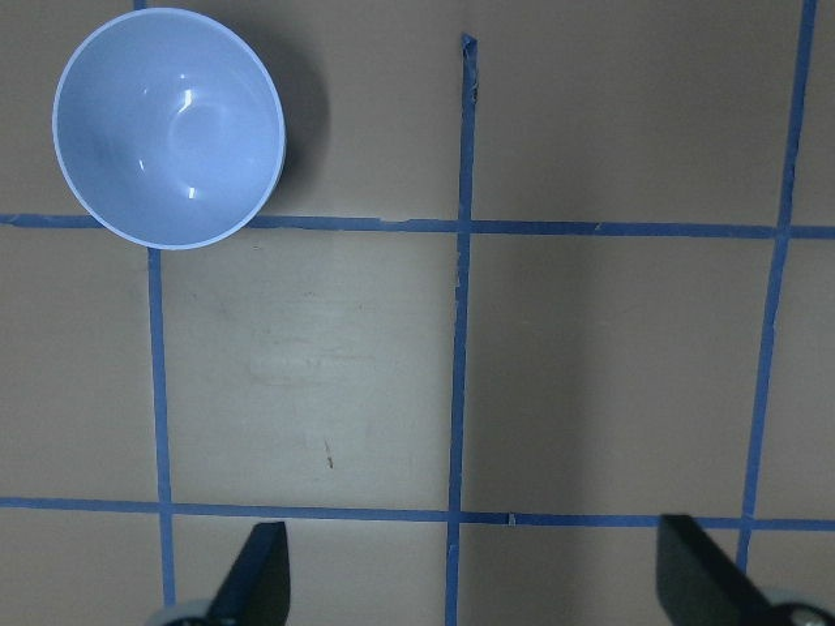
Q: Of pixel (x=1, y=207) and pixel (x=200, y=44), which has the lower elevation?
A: Pixel (x=1, y=207) is lower.
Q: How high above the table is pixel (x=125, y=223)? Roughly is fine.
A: It's 62 mm up.
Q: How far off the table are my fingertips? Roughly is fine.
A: I'd estimate 320 mm.
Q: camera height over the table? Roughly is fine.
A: The camera is at 469 mm.
